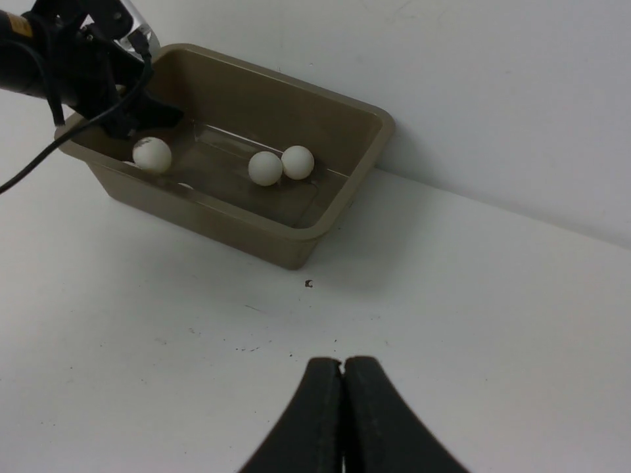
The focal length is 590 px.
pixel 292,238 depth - 53.4 centimeters
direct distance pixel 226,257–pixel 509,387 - 30.9 centimeters
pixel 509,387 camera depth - 55.0 centimeters
